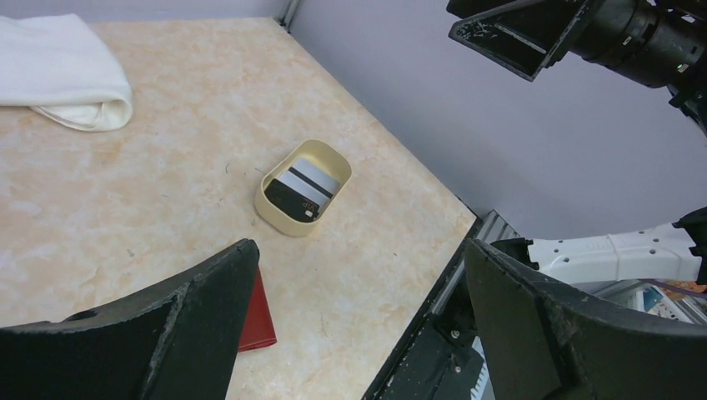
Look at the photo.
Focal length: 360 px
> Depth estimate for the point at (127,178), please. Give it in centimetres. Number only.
45.5
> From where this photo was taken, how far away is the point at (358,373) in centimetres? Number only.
46.2
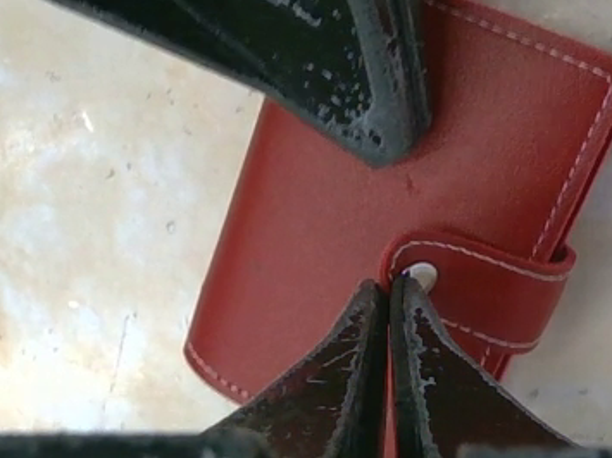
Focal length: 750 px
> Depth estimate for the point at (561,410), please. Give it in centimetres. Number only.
17.5
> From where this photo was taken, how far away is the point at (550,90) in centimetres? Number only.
13.5
